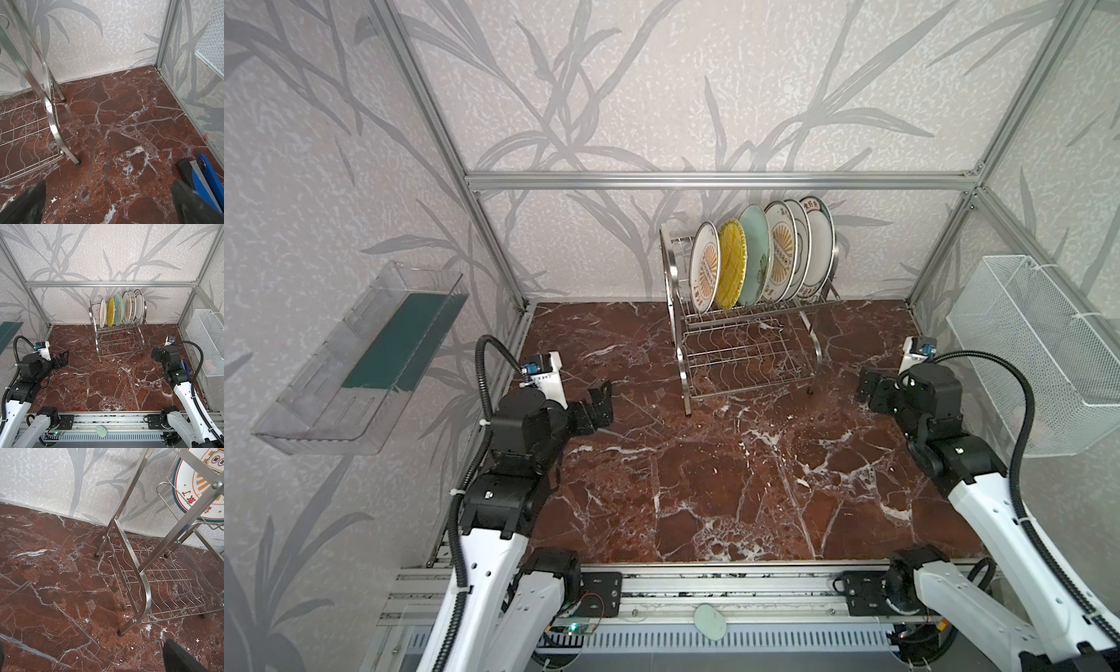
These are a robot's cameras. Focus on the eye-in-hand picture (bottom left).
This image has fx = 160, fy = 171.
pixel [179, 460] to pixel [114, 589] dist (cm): 32.1
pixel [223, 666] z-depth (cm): 48.3
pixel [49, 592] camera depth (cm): 37.4
